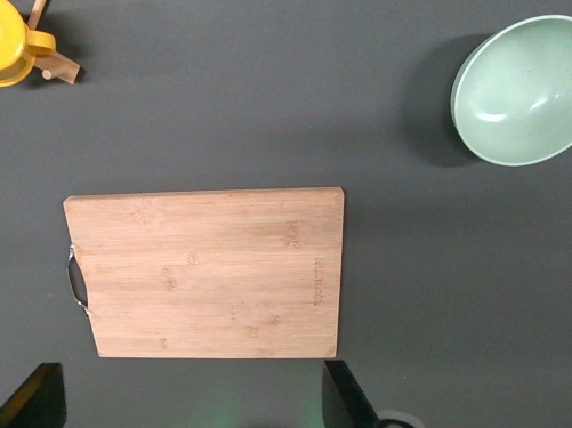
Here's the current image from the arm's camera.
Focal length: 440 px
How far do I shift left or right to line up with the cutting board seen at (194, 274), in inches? 1.0 in left.
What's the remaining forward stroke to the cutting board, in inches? 15.3 in.
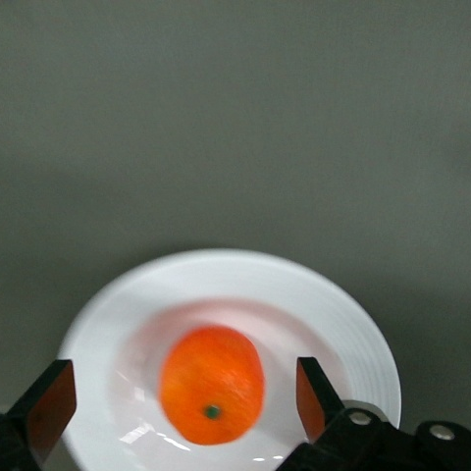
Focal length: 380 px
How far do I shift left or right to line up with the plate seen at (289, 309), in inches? 2.3 in right.
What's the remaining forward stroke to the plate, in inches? 2.7 in.
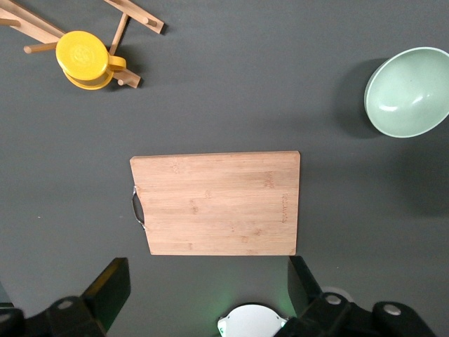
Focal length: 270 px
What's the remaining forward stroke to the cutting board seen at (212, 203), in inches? 15.5 in.
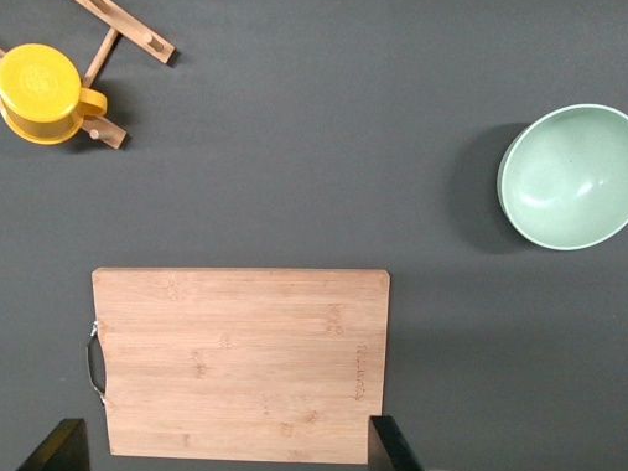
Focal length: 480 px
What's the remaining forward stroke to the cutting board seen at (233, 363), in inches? 15.1 in.
